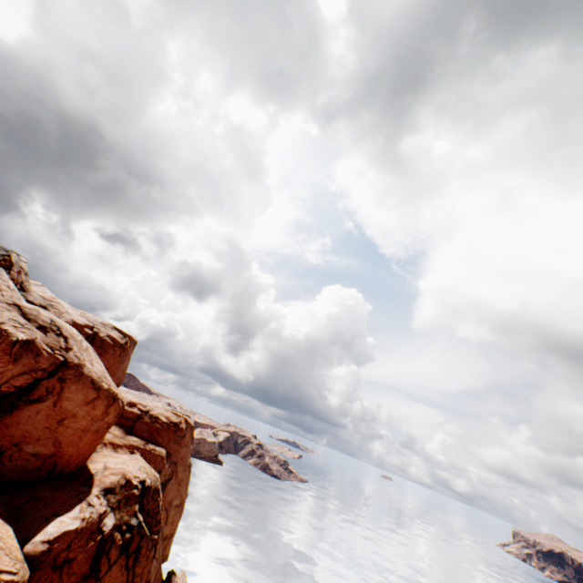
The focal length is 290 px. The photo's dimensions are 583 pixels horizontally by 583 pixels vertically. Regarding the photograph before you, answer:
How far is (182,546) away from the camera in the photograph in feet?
166

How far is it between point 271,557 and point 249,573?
967 centimetres

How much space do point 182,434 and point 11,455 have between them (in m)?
28.4

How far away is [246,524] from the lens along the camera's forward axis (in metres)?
69.1

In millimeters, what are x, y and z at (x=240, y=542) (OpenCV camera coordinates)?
(-10461, 51011, 59250)

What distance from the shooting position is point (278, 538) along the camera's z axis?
6762cm

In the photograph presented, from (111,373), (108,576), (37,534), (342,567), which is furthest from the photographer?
(342,567)

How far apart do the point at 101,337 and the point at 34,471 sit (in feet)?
47.8

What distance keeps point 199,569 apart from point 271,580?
1327 cm

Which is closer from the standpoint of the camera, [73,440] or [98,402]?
[73,440]

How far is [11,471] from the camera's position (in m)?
23.1

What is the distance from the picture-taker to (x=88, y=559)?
21.3m

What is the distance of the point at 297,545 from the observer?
6800 cm

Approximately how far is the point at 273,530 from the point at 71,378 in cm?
6923

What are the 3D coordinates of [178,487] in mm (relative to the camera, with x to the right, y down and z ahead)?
(-18091, 31567, 46875)

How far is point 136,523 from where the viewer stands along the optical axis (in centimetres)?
2541

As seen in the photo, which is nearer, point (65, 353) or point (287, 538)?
point (65, 353)

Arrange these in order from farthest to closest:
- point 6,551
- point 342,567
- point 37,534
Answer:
point 342,567 > point 37,534 > point 6,551

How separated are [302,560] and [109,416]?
58.7m

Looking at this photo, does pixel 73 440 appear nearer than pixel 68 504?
No

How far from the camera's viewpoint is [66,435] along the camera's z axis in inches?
1021

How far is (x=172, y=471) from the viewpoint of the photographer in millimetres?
46125

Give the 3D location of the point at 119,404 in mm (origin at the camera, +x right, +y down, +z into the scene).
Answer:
(-17874, 11806, 30344)
